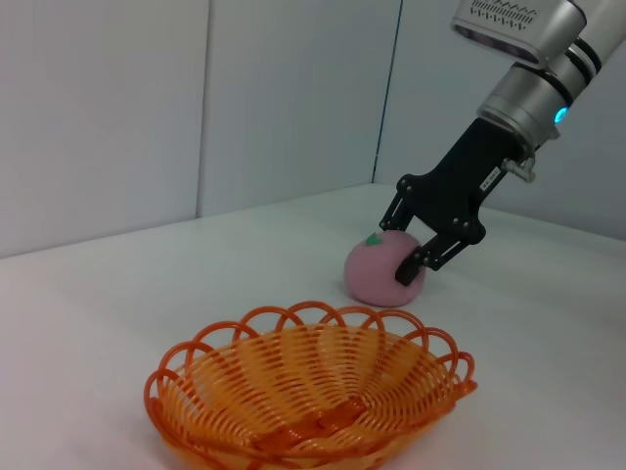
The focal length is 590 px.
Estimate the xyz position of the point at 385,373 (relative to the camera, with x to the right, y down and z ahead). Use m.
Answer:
(0.045, 0.078, 0.341)

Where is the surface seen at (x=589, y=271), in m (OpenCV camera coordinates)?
(0.291, 0.035, 0.618)

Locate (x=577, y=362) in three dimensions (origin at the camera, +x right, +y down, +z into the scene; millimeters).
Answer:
(187, 86, 415)

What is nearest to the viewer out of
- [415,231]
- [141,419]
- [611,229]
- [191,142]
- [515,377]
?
[141,419]

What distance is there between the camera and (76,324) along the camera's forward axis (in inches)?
15.19

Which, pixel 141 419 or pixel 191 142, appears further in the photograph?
pixel 191 142

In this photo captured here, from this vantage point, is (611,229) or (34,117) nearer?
(34,117)

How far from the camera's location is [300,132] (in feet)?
2.431

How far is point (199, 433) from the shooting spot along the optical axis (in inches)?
10.84

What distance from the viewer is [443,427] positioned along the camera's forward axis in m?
0.322

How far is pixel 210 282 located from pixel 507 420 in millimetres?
244

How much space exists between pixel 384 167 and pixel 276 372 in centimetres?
63.5

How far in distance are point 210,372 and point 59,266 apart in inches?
8.98

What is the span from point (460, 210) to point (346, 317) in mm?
115

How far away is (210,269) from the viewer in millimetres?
501

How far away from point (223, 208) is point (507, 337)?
1.131ft

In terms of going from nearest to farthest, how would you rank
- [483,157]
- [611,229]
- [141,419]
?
1. [141,419]
2. [483,157]
3. [611,229]

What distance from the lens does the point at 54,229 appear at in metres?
0.505

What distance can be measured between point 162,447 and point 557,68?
0.354 metres

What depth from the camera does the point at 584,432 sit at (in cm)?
33.4

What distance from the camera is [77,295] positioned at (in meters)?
0.427

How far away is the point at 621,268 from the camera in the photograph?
2.095 feet

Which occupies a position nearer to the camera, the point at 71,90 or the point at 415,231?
the point at 71,90
